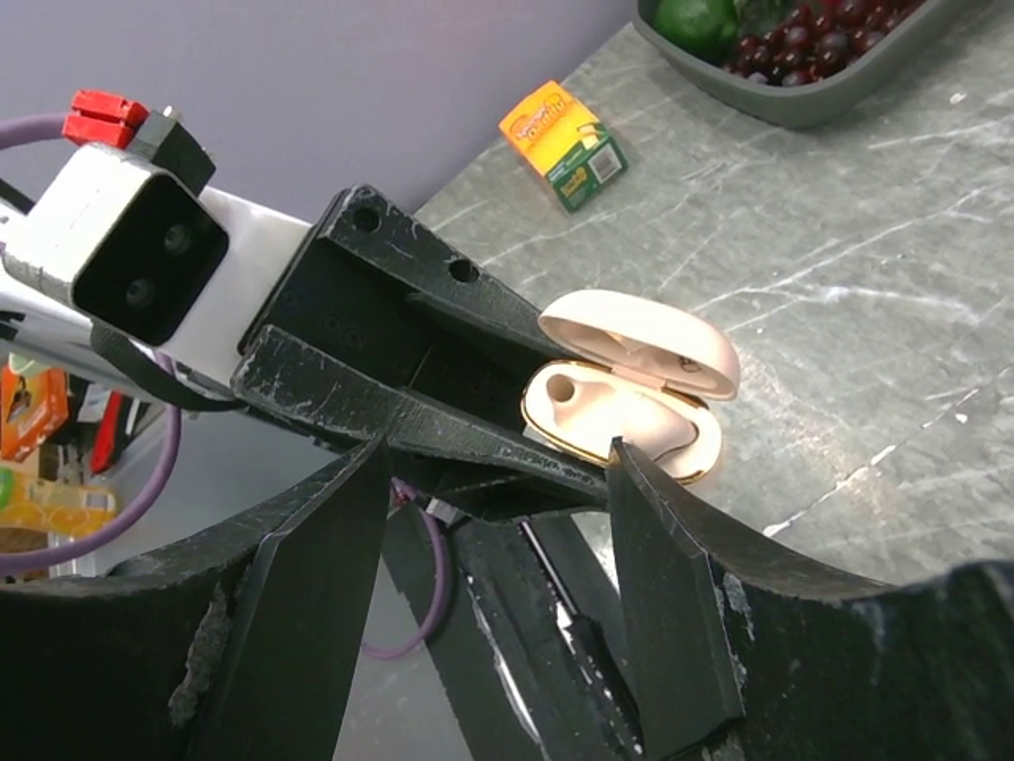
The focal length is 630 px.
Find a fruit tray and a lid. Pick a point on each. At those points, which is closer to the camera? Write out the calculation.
Fruit tray: pixel (794, 91), depth ~ 47.1 cm
Lid: pixel (625, 332), depth ~ 14.8 cm
Comparison: 14.8 < 47.1
Closer to the camera: lid
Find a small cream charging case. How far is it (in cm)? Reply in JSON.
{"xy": [656, 357], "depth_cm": 15.6}
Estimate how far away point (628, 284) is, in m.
0.551
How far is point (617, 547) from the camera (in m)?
0.133
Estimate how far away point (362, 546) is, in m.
0.123
